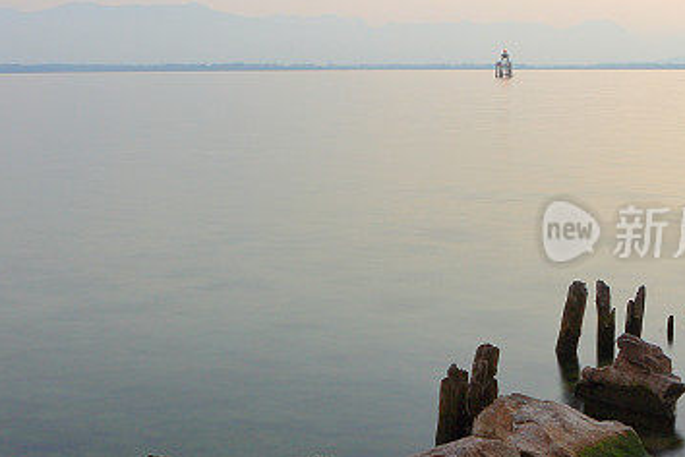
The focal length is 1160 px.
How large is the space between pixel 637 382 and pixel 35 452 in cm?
1249

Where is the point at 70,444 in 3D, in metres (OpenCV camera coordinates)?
(-5.38, 4.29, 22.48)

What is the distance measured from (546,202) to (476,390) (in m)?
43.3

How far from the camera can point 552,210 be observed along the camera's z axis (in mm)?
61486

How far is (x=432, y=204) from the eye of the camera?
6351cm

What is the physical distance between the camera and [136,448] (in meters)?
22.5

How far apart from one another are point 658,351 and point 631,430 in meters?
3.64

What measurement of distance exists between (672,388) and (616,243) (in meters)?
26.5

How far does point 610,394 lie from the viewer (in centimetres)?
2562

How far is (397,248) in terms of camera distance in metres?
48.2

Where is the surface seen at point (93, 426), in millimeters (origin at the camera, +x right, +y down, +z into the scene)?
(-5183, 4151, 23714)

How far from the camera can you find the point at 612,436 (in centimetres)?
2183

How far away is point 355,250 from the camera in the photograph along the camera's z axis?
47.6m

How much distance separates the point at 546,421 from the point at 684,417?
576 centimetres

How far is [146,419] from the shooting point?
2444cm

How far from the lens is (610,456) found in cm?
2136

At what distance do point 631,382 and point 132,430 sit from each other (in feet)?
34.5

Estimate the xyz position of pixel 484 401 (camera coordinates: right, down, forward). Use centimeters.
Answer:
(265, 328, 2236)
